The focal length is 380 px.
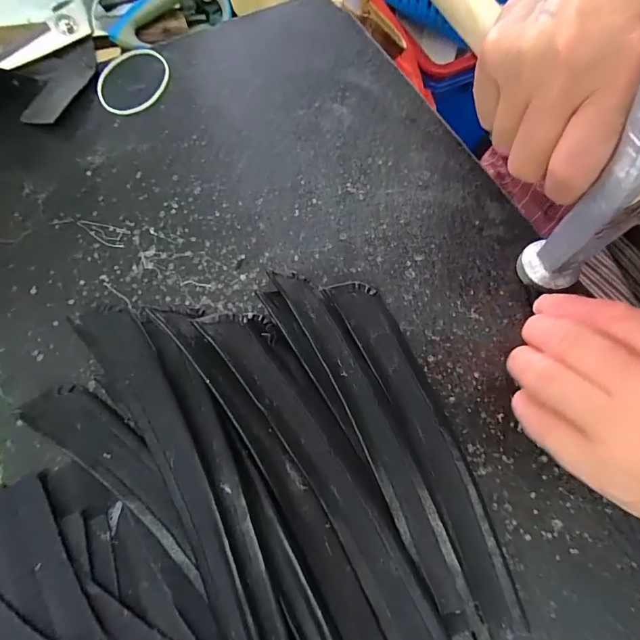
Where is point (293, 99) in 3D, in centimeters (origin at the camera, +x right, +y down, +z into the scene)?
(-1.8, -14.7, 25.4)

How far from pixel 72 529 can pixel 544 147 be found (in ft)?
0.826

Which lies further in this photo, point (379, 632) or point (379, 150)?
point (379, 150)

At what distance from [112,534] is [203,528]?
42 mm

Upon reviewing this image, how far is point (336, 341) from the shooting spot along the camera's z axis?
191 millimetres

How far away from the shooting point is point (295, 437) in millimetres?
168

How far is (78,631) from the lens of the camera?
0.141 meters

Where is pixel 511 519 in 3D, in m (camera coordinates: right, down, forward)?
(0.085, 0.089, 0.169)

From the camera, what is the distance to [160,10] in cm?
27.9

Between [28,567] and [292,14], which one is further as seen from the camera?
[292,14]

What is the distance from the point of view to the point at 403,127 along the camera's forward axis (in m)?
0.249

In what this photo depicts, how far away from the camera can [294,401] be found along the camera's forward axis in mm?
175

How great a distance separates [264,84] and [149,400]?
21.6 centimetres

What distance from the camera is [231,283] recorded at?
0.685 ft

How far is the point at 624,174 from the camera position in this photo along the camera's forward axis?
0.455ft

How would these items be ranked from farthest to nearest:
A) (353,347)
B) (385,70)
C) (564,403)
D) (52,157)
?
1. (385,70)
2. (52,157)
3. (353,347)
4. (564,403)

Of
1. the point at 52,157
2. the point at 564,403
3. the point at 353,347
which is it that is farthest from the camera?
the point at 52,157

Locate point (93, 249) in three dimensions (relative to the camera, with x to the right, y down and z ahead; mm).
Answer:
(-127, -40, 215)

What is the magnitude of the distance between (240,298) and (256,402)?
0.063 metres

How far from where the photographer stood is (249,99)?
25.4 centimetres

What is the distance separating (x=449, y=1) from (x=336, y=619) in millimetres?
315

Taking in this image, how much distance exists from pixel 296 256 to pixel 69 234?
131 mm
